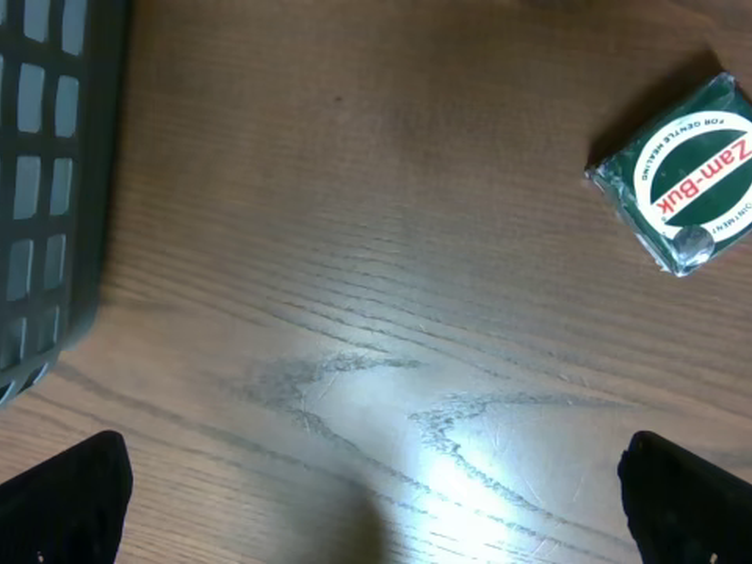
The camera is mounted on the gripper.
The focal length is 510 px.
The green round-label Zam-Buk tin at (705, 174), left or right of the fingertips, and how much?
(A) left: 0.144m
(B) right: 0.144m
B
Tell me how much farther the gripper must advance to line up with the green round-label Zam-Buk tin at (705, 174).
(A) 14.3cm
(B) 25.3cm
A
